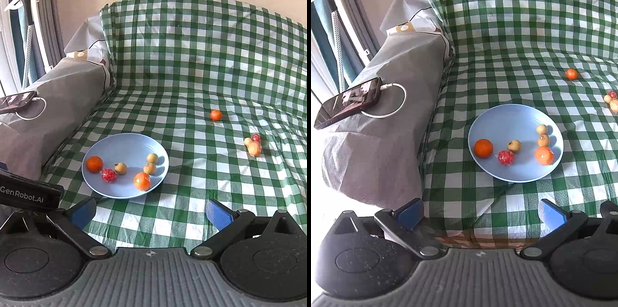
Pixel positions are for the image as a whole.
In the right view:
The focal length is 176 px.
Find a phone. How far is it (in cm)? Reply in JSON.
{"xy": [349, 103], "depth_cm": 23.4}
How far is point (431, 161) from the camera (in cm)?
34.9
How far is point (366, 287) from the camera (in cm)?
3.2
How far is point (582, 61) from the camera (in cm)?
49.9
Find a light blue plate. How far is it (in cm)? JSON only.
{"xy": [511, 118], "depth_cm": 38.7}
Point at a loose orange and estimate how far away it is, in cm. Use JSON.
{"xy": [571, 74], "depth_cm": 44.7}
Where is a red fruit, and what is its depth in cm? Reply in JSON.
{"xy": [506, 157], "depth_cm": 31.8}
